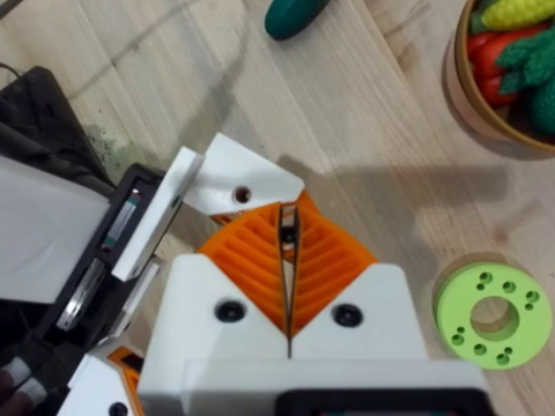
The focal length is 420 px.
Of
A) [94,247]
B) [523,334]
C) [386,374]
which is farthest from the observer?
[523,334]

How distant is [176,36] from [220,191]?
0.243 meters

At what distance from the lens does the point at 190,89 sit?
0.393 meters

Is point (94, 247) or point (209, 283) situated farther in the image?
point (94, 247)

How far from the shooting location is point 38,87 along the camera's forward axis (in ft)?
1.337

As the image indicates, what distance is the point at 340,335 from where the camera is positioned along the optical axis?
109mm

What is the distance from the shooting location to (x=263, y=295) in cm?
12.6

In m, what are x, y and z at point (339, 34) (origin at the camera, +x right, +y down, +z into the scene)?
(0.054, -0.151, 0.365)

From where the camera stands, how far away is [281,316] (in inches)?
4.72

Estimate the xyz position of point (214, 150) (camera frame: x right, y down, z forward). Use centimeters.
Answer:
(-3.2, -2.9, 21.1)

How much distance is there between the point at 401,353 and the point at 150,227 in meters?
0.136

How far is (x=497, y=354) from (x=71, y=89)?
45.7 centimetres

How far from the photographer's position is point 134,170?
0.207 metres

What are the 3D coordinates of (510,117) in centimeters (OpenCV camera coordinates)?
(17.9, -7.0, 32.3)

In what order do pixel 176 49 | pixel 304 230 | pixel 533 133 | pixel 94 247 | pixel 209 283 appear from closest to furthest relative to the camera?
pixel 209 283 < pixel 304 230 < pixel 94 247 < pixel 533 133 < pixel 176 49

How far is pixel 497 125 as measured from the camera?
26.5 centimetres

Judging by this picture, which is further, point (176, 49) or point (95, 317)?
point (176, 49)

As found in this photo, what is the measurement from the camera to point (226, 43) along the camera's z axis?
383mm

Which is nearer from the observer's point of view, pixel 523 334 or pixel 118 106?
pixel 523 334

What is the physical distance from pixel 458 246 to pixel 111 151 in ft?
1.094

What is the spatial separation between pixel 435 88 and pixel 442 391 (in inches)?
12.40

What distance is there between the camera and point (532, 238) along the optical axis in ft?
1.157

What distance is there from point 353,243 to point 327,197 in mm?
233
